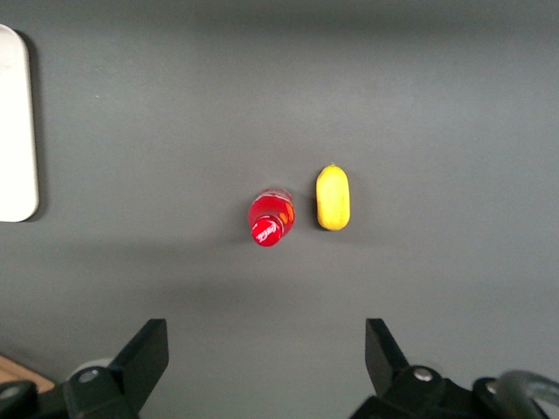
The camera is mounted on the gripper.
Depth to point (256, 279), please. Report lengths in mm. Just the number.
502
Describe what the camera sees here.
A small red bottle-shaped item and a yellow object sit near each other on a plain grey surface. Part of a white item with rounded corners shows at the left edge. Black gripper parts reach in from the bottom corners, and a bit of something light brown is visible at the lower left.
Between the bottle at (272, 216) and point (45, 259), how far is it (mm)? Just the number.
397
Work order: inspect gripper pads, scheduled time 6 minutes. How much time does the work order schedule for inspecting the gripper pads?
The work order schedules 6 minutes.
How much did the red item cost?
The photo can't tell me that.
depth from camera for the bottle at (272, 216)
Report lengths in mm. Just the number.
317
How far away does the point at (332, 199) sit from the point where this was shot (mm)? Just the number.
438
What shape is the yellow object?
It is an elongated, rounded shape, a bit like a capsule.
